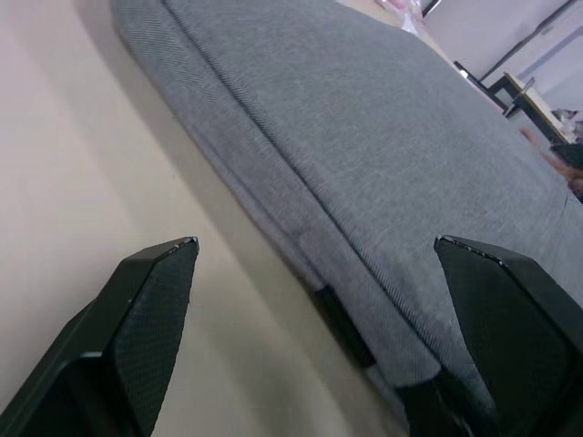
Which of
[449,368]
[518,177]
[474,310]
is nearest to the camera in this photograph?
[474,310]

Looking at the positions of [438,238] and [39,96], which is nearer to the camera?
[438,238]

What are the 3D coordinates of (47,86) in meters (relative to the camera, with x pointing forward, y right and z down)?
(0.133, -0.091, -0.049)

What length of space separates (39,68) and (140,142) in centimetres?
4.7

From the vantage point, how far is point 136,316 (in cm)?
6.4

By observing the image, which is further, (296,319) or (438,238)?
(296,319)

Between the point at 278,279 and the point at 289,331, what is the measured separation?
21 mm

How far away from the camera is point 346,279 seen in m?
0.125

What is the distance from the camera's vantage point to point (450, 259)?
0.313 feet

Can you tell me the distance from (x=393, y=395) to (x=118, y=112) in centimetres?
15.3

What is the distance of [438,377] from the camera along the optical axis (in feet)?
0.372

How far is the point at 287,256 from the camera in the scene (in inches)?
5.72

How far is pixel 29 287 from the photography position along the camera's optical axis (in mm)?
94

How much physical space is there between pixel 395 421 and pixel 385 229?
7.5 cm

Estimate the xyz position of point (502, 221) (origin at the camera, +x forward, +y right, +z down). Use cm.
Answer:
(16.8, 10.1, 0.2)

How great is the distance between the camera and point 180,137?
0.499ft

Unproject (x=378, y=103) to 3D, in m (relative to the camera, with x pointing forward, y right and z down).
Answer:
(0.176, 0.044, -0.056)

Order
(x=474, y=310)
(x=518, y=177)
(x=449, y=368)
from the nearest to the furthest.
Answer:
(x=474, y=310) → (x=449, y=368) → (x=518, y=177)

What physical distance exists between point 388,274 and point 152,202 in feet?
0.283

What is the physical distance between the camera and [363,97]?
0.560 feet

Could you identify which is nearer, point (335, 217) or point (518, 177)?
point (335, 217)

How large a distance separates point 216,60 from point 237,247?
0.239 feet

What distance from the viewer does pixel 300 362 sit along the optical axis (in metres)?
0.126
